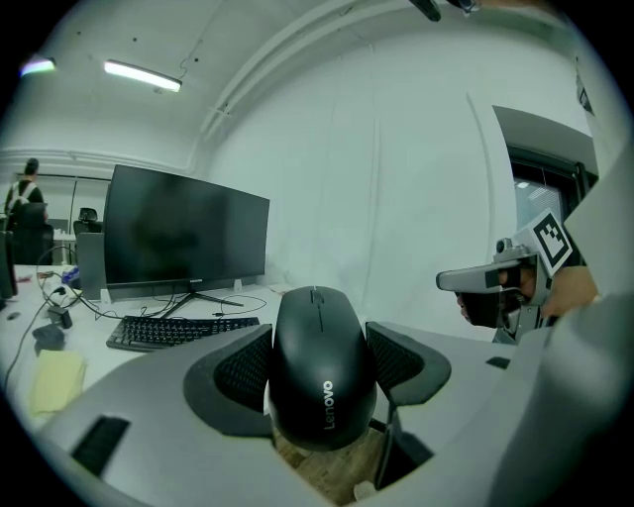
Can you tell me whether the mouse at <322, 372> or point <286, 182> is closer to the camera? the mouse at <322, 372>
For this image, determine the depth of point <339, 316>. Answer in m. around 0.100 m
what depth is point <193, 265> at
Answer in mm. around 426 mm
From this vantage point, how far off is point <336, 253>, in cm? around 74.6 cm
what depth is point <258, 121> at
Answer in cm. around 139.8 cm
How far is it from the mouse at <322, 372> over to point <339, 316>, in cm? around 4.0 cm
